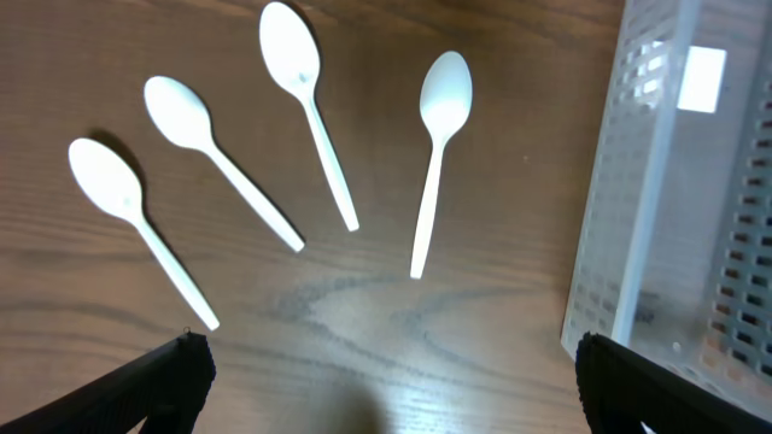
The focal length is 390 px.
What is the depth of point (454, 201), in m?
0.295
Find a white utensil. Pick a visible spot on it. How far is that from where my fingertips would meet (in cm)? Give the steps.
Where the fingertips would meet: pixel (384, 356), depth ≈ 9.5 cm
White utensil: pixel (177, 112), depth ≈ 28.8 cm
Ahead = object depth - fingertip depth = 28.8 - 9.5 = 19.3 cm
Right of the fingertips ≈ -15.5 cm
Down from the fingertips ≈ -11.2 cm
Straight-line distance = sqrt(ahead^2 + right^2 + down^2) = sqrt(19.3^2 + (-15.5)^2 + (-11.2)^2) = 27.2 cm
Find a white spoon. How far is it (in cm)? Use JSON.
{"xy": [105, 179], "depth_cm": 28.7}
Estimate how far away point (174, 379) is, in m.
0.082
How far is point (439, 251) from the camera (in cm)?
29.9
